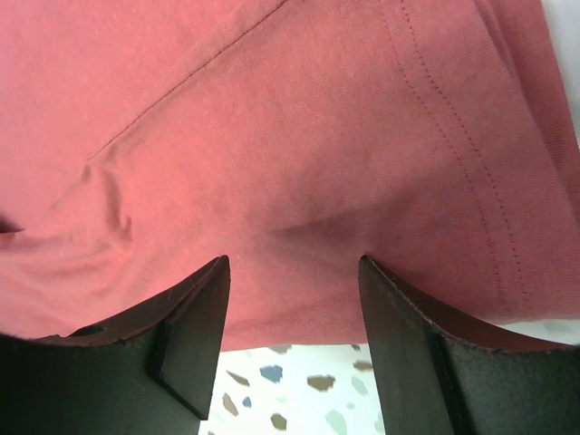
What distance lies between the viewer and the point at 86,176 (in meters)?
0.210

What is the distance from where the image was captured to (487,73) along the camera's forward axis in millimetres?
103

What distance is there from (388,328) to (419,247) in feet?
0.135

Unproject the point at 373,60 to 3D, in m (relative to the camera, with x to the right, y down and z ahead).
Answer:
(0.025, -0.053, 0.115)

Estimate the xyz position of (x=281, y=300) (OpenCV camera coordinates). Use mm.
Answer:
(-8, 39, 178)

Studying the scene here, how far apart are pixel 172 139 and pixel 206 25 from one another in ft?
0.177

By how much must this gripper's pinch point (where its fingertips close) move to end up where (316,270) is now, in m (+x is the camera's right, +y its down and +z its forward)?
(0.010, 0.004, 0.012)

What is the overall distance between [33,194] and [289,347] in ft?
0.690

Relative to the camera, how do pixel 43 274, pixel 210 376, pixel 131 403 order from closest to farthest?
pixel 131 403 < pixel 210 376 < pixel 43 274

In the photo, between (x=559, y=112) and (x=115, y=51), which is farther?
(x=115, y=51)

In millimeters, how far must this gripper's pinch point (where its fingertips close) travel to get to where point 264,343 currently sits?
67

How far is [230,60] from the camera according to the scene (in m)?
0.139

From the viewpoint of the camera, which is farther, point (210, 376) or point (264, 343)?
point (264, 343)

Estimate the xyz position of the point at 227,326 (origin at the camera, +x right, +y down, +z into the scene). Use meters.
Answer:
(-0.040, 0.059, 0.203)

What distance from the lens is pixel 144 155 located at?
0.183 m

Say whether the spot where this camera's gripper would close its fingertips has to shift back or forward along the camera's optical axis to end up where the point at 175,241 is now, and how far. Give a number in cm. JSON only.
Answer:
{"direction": "forward", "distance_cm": 4.5}

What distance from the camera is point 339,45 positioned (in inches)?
4.63

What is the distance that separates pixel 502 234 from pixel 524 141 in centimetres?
3.1

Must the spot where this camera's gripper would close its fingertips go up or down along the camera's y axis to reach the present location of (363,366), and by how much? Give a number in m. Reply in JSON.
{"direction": "down", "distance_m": 0.053}

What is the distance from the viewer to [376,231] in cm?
14.0

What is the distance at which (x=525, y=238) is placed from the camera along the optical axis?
4.57 inches

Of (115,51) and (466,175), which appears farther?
(115,51)

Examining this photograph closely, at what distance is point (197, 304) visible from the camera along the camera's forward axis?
3.94 inches

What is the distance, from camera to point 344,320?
0.538ft

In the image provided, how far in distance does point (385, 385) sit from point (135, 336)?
0.249 ft

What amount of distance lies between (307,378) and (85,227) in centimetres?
16.8

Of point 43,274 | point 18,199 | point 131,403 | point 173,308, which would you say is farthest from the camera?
point 43,274
